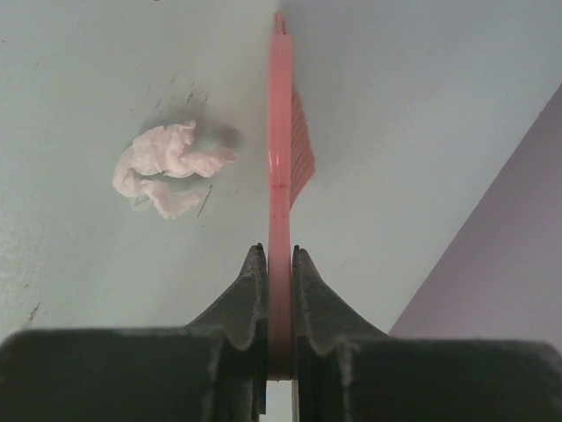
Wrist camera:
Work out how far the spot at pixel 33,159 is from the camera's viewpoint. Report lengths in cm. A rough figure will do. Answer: 22
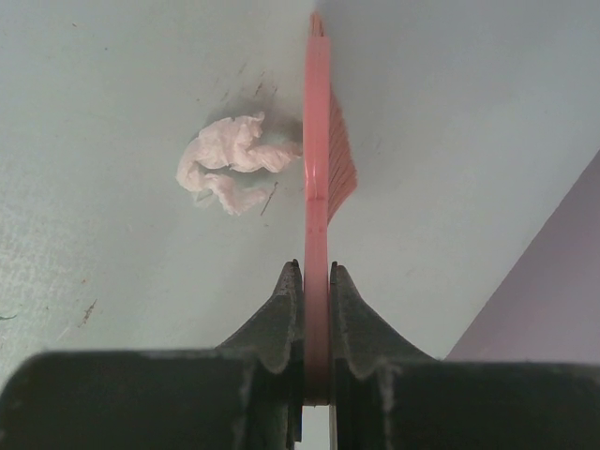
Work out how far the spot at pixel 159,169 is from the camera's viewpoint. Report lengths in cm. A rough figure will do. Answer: 24
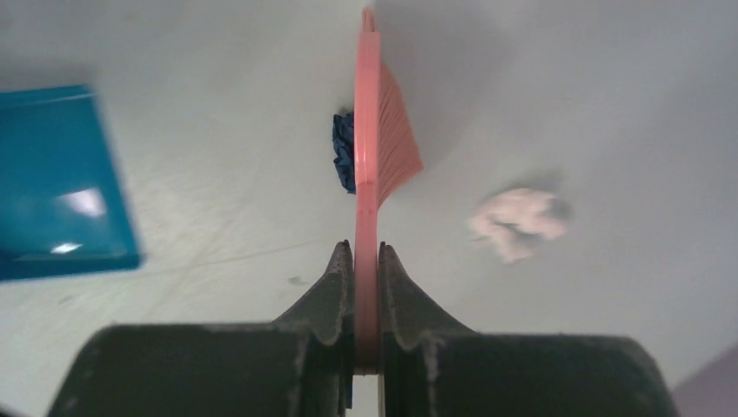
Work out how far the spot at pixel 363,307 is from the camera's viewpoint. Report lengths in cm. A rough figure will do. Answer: 9
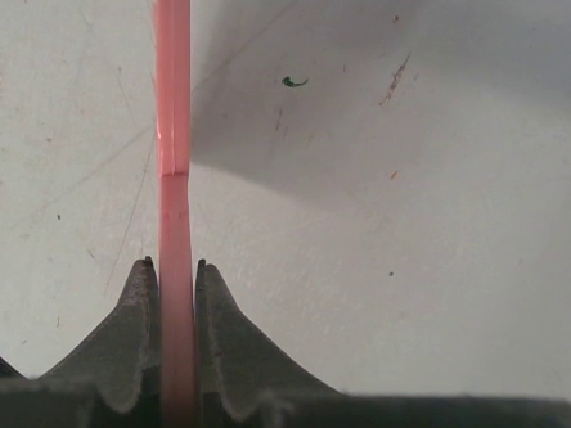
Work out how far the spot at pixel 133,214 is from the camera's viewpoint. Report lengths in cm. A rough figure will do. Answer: 31
